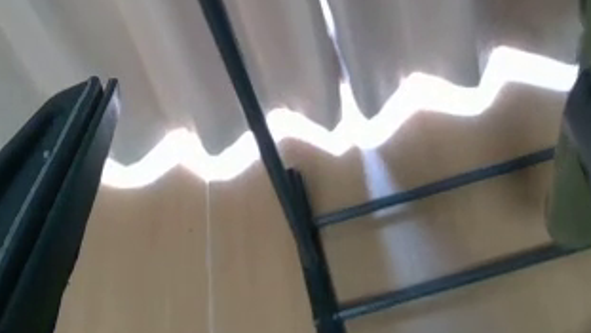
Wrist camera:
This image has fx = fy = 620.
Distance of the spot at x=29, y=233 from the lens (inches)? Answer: 5.7
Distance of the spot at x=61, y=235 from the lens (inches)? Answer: 6.1
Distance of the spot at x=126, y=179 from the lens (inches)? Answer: 43.4
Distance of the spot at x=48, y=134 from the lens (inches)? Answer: 6.9
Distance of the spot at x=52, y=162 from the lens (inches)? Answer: 6.4
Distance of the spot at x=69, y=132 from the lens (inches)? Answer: 6.9
